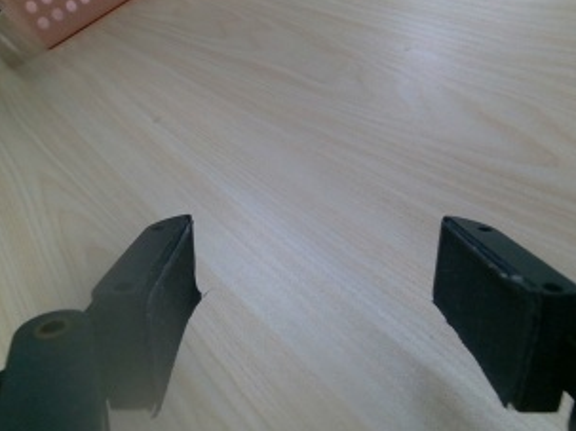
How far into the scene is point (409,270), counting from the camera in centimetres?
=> 16.3 centimetres
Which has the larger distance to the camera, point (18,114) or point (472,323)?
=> point (18,114)
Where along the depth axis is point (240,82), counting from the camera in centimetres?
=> 27.2 centimetres
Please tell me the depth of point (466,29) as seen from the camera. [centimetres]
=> 24.5 centimetres
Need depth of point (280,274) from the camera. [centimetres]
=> 17.6 centimetres
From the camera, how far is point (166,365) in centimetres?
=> 7.9 centimetres
